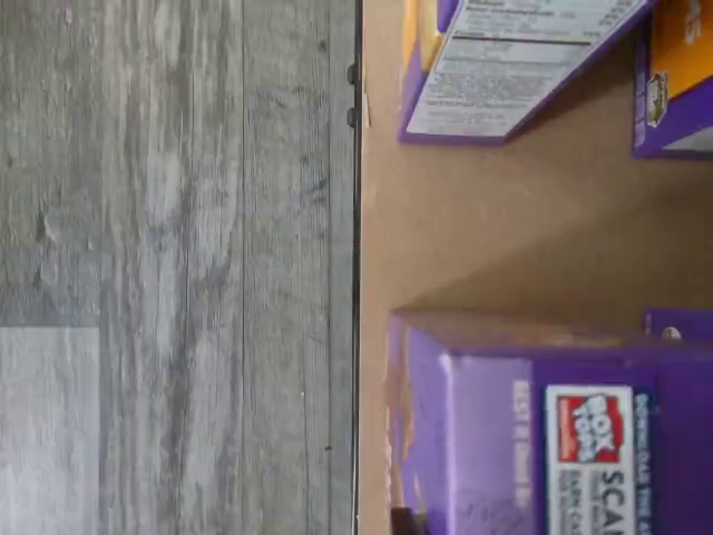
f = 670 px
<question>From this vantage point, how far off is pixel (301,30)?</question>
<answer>Around 370 mm</answer>
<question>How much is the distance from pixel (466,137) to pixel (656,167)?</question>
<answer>Around 91 mm</answer>
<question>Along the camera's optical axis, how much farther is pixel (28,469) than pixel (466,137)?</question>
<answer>Around 75 mm</answer>
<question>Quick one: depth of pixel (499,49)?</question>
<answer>Around 182 mm</answer>
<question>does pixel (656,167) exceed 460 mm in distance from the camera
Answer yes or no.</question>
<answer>No</answer>
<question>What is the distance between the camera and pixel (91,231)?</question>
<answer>Around 364 mm</answer>
